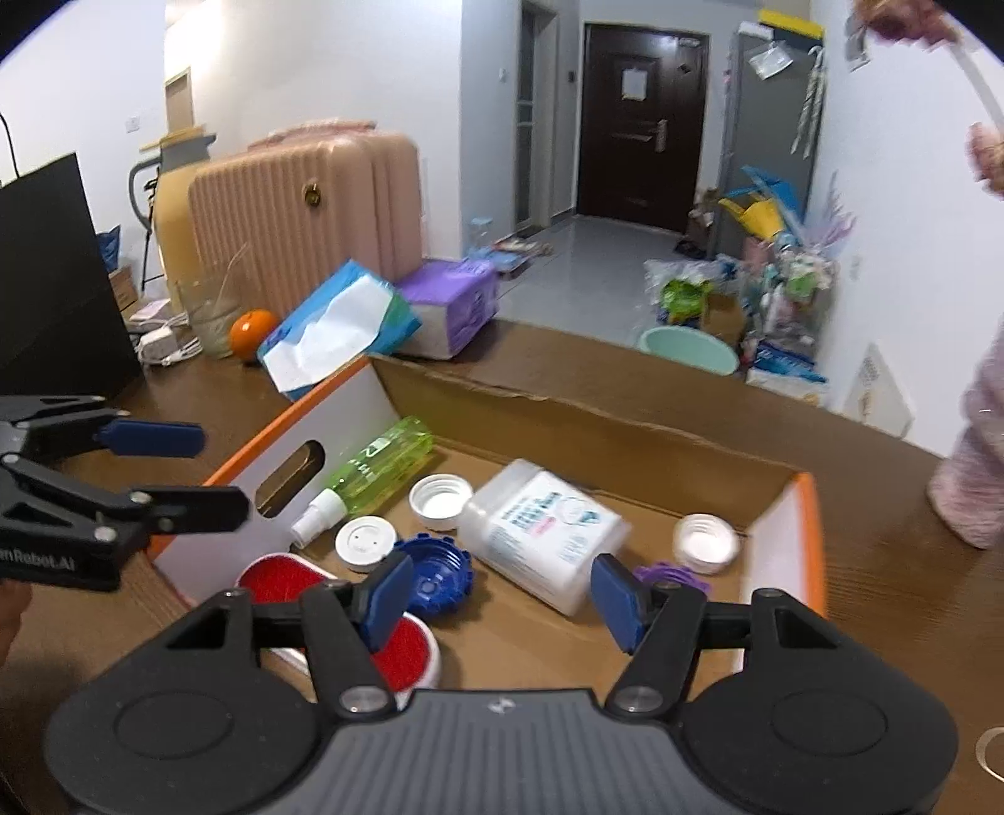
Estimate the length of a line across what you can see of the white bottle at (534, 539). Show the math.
True size: about 6.7 cm
Endpoints: (508, 580), (571, 484)
Apparent size = sqrt((571 - 508)^2 + (580 - 484)^2) = 115 px
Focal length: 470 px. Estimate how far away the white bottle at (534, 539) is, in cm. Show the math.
Distance from the camera = focal length * true size / apparent size = 470 * 6.7 / 115 = 27.4 cm
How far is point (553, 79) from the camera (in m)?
2.946
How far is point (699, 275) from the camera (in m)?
2.258
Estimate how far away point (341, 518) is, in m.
0.292
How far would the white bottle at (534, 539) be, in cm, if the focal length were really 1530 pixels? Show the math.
Distance from the camera = focal length * true size / apparent size = 1530 * 6.7 / 115 = 89.1 cm
